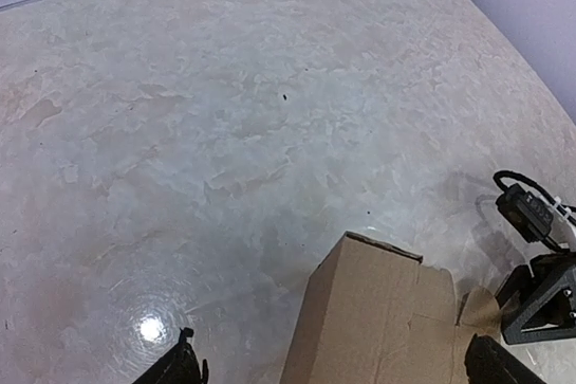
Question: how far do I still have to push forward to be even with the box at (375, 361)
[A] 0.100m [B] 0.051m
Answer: B

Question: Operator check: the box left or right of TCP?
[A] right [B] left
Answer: A

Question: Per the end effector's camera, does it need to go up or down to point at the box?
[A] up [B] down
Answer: B

